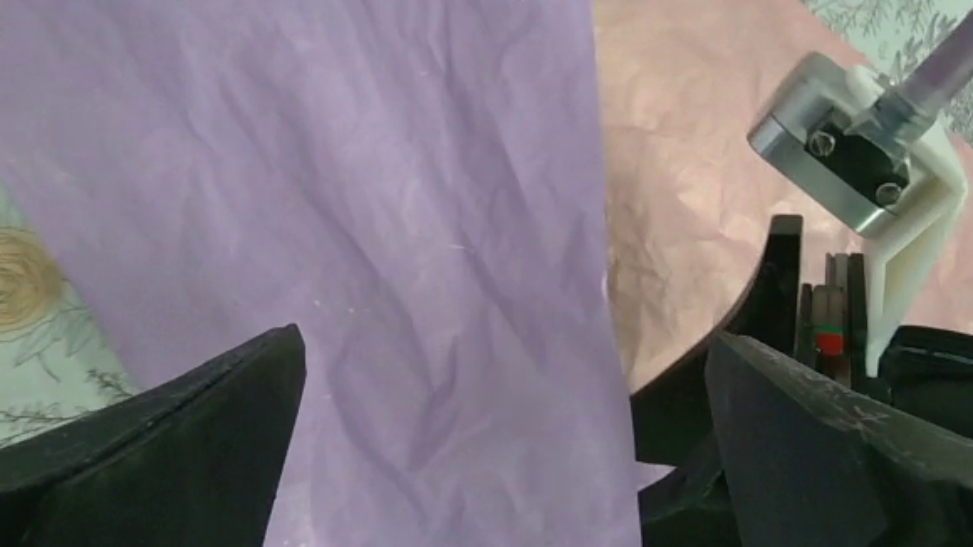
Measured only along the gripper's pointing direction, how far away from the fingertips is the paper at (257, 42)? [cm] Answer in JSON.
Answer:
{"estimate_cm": 13.6}
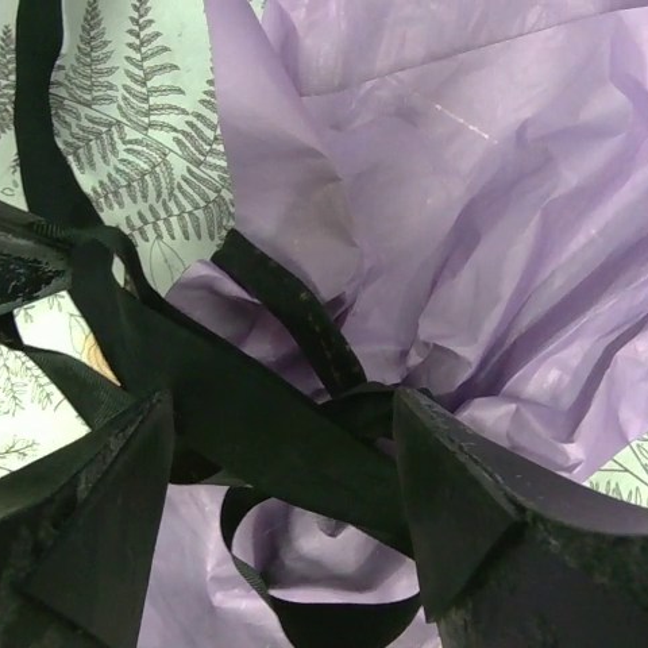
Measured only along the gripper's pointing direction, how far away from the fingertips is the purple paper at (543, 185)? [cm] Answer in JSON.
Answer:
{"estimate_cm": 6.2}
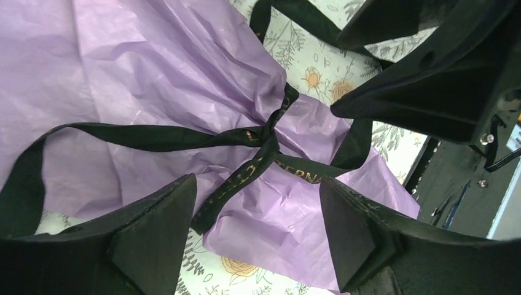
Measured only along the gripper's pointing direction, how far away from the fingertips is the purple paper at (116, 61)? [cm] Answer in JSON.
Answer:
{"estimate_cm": 7.8}
